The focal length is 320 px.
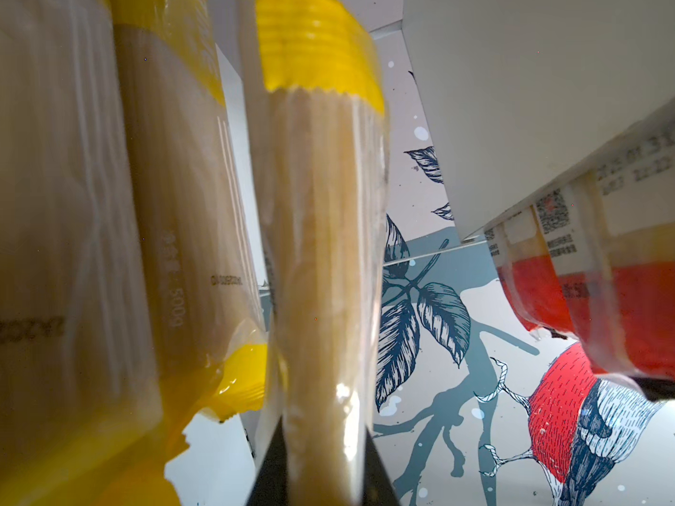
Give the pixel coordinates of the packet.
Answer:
(324, 260)

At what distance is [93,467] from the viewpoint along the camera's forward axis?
0.219 ft

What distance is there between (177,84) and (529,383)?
22.58 inches

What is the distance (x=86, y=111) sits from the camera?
0.086m

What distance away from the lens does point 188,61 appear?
0.150 meters

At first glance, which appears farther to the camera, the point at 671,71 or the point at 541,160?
the point at 541,160

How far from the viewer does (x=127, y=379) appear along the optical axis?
0.077m

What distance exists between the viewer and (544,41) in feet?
0.354

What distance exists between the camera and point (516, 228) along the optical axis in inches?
7.51

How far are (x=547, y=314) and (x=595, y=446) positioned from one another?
19.90 inches

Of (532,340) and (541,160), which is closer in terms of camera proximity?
(541,160)

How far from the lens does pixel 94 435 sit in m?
0.067

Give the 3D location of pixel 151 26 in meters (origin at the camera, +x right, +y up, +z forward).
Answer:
(-0.080, 0.091, 0.132)

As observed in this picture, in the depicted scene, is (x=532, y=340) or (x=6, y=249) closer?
(x=6, y=249)

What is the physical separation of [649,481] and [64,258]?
0.775m

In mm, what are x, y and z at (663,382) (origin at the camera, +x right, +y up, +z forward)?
(113, -42, 120)

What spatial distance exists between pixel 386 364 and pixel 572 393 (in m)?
0.272

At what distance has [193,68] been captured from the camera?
0.504 ft
